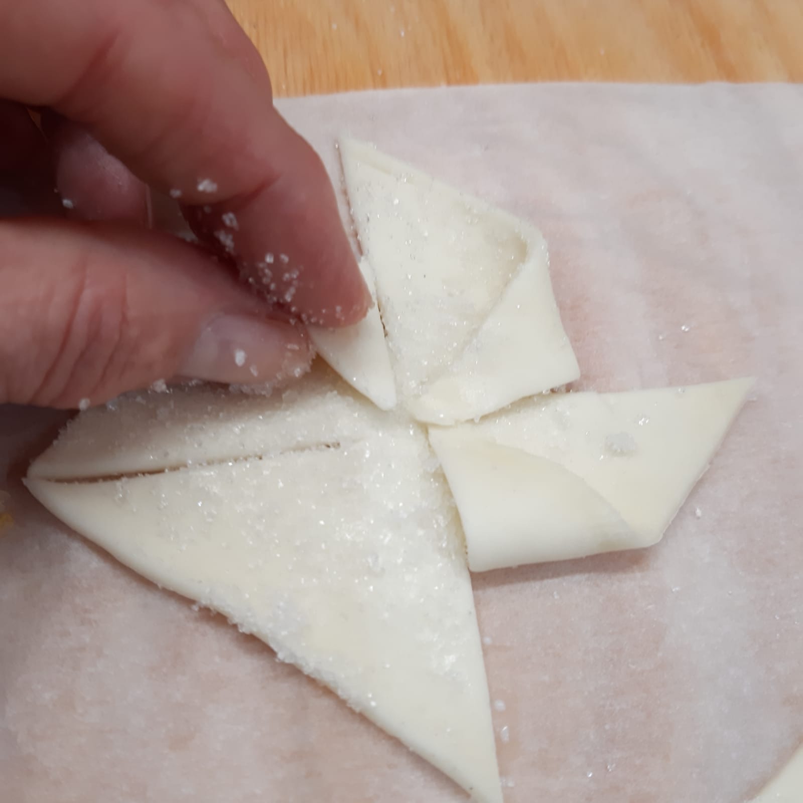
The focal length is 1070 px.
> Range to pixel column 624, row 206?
Roughly 0.173m from the viewpoint.
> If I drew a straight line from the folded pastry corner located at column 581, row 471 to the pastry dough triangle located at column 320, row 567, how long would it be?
~0.038m
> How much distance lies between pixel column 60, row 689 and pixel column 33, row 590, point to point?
0.013m or so.
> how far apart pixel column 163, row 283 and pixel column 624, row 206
About 0.081m.
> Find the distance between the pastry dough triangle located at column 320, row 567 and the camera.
Close to 0.138m.
